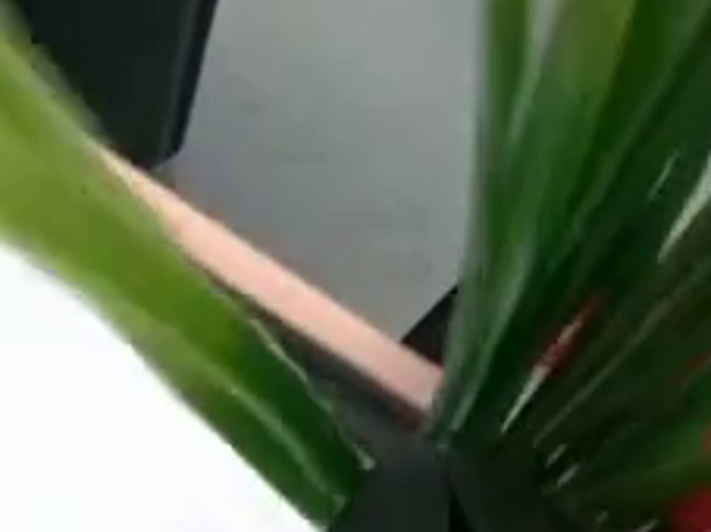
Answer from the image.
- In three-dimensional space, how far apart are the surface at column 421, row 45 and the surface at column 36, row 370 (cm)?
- approximately 126.0 cm
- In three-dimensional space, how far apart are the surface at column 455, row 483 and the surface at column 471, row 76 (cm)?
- approximately 148.7 cm
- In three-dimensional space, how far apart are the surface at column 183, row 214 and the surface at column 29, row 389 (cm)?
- approximately 8.5 cm
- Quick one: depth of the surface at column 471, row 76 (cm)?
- approximately 153.5 cm
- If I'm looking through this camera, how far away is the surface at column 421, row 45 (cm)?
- approximately 153.3 cm
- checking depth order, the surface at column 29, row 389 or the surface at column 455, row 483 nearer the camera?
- the surface at column 455, row 483
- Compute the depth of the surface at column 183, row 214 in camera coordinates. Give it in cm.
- approximately 37.6 cm
